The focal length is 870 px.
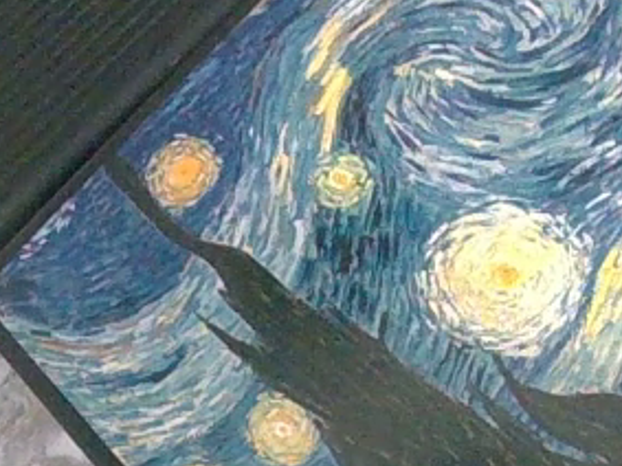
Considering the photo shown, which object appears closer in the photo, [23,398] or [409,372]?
[409,372]

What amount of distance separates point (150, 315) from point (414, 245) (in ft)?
0.200

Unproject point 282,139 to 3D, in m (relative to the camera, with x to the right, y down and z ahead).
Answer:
(-0.007, -0.021, 0.205)

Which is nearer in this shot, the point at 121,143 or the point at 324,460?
the point at 324,460

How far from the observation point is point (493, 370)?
179 mm

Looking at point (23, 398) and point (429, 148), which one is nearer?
point (429, 148)

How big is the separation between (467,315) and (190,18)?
0.356ft

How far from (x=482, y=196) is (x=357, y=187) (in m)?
0.027

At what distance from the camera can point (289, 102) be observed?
0.680ft

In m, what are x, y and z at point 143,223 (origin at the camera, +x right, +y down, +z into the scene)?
(-0.040, -0.002, 0.204)

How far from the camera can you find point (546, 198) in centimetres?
18.9

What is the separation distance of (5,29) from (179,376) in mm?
125

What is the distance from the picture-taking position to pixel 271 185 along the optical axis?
0.660ft

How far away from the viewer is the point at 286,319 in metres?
0.190

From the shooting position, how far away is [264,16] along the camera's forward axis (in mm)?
216

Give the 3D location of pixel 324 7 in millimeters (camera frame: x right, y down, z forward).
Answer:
(3, -53, 214)

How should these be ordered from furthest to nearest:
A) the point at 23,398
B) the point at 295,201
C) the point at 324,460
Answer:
the point at 23,398 > the point at 295,201 > the point at 324,460

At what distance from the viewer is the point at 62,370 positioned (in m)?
0.194

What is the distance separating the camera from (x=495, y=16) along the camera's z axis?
0.673ft

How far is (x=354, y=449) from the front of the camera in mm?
178

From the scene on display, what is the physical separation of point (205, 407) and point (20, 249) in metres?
0.063

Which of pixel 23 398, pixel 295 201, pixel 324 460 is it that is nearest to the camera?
pixel 324 460

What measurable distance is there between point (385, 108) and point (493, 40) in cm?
2.8
